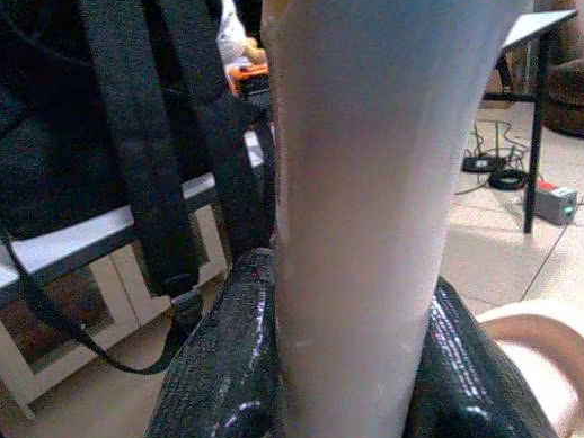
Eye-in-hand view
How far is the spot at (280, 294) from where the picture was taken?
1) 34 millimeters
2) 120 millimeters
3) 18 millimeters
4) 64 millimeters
4)

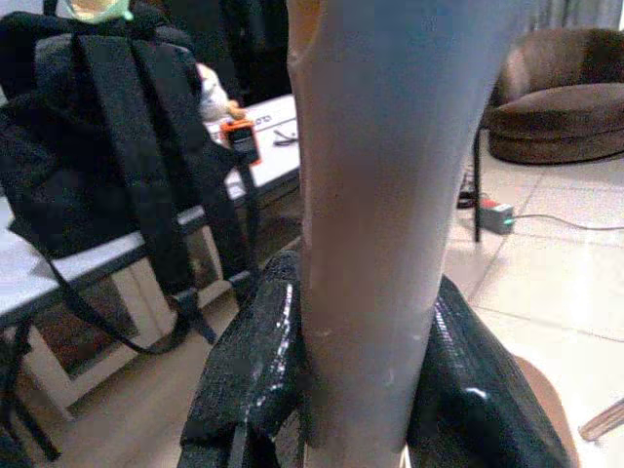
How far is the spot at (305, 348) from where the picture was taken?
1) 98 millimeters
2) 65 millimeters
2)

